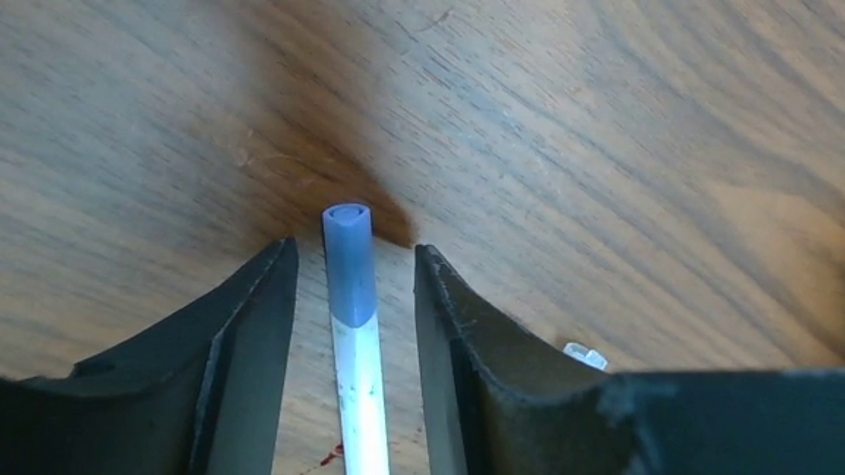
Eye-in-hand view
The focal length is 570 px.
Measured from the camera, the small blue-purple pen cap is 6 inches away.
